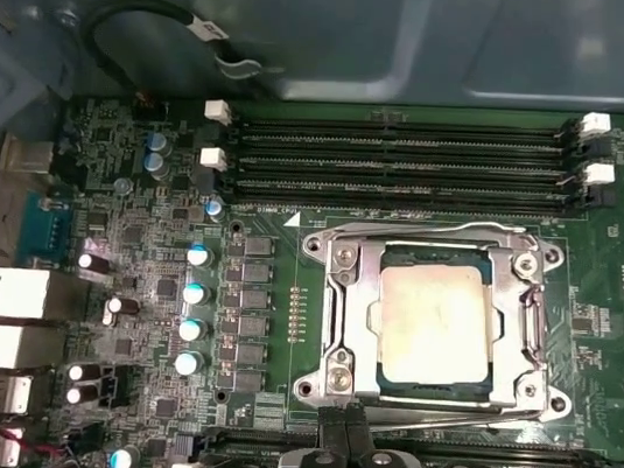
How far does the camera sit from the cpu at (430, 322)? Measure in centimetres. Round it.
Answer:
Depth: 17 cm.
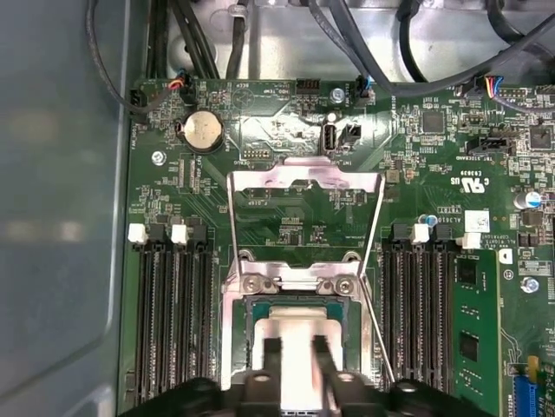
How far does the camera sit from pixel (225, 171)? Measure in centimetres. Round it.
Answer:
Depth: 18 cm.
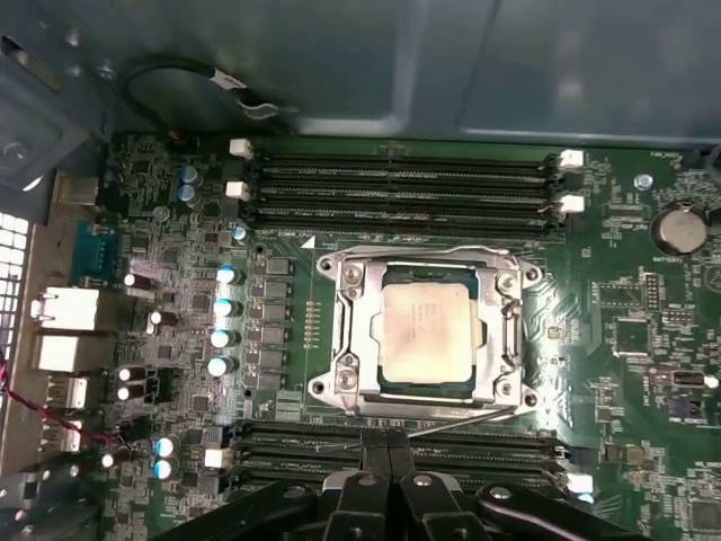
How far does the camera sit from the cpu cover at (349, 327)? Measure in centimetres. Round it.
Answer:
Depth: 20 cm.
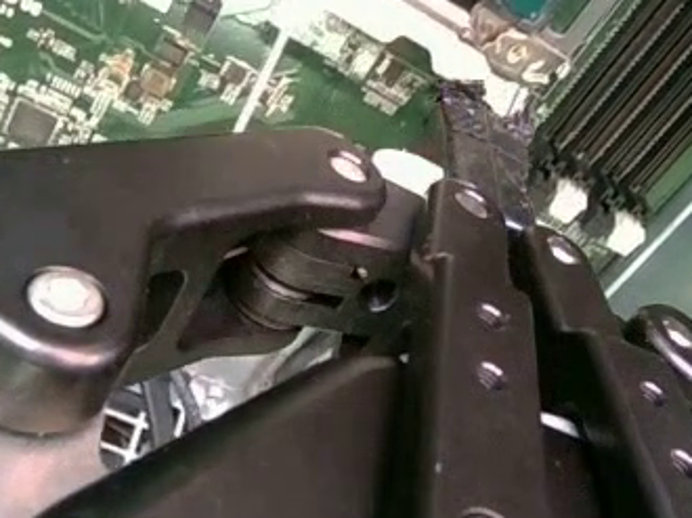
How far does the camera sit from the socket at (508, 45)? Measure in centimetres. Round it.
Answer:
Depth: 20 cm.
